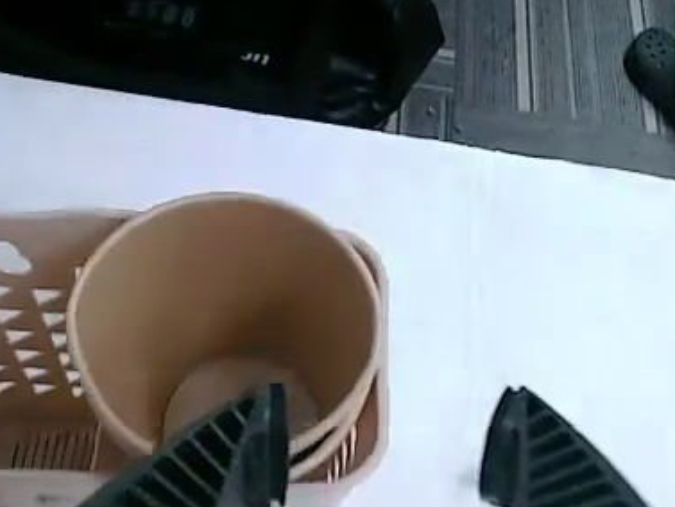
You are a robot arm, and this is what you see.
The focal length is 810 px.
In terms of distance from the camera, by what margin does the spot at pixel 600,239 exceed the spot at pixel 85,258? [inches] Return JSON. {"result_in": 7.8}
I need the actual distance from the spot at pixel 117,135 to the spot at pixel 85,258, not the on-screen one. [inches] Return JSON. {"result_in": 8.4}
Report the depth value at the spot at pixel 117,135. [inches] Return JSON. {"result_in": 17.2}
